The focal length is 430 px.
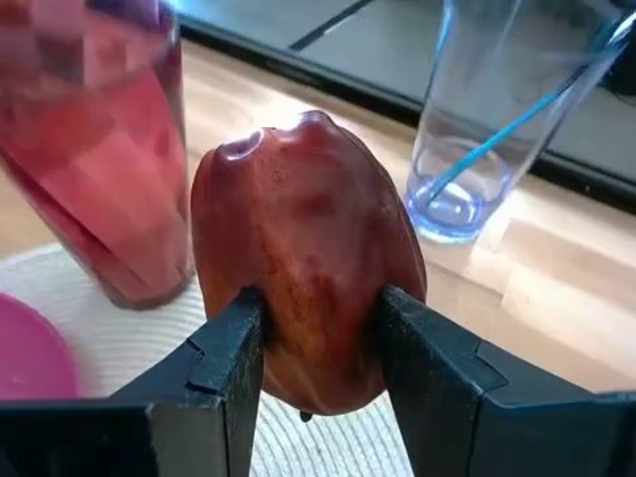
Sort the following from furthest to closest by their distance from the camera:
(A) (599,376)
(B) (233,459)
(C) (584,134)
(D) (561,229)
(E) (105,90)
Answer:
(C) (584,134) > (D) (561,229) > (A) (599,376) > (E) (105,90) > (B) (233,459)

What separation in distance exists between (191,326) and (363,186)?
7.27 inches

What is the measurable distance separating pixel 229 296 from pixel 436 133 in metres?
0.19

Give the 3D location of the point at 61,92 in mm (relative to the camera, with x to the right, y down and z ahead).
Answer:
(-81, -46, 133)

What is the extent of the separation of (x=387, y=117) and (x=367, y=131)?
0.03 metres

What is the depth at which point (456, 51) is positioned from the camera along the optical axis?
22.5 cm

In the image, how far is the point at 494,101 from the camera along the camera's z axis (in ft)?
0.74

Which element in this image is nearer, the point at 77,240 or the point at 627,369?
the point at 77,240

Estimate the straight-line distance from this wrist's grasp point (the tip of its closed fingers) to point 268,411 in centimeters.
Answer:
14.4

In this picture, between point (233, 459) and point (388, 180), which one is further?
point (388, 180)

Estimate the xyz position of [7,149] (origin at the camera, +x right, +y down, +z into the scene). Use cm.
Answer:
(-10.9, -3.1, 14.5)

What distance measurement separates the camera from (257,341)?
0.266ft

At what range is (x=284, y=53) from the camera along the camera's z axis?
1.443 ft

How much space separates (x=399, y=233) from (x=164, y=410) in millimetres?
84

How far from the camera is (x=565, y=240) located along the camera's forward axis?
12.56 inches

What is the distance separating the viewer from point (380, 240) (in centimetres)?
10.7

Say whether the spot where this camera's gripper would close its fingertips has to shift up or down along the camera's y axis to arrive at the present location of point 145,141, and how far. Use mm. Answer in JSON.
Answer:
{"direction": "up", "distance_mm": 55}

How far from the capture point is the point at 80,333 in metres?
0.25

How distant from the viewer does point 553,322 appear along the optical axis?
27.7cm

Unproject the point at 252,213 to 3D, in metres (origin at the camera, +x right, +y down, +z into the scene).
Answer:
(-0.015, -0.006, 0.100)

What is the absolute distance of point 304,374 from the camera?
0.10m

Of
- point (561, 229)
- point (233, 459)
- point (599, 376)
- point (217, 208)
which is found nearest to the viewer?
point (233, 459)

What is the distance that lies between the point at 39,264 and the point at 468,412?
0.29 metres

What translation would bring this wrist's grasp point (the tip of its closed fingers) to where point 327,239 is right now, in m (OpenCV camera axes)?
(-0.004, -0.018, -0.009)

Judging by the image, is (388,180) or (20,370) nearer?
(388,180)

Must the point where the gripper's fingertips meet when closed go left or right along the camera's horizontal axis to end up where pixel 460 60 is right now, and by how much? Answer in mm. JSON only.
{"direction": "right", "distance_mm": 67}

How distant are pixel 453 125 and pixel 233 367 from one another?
22.0 centimetres
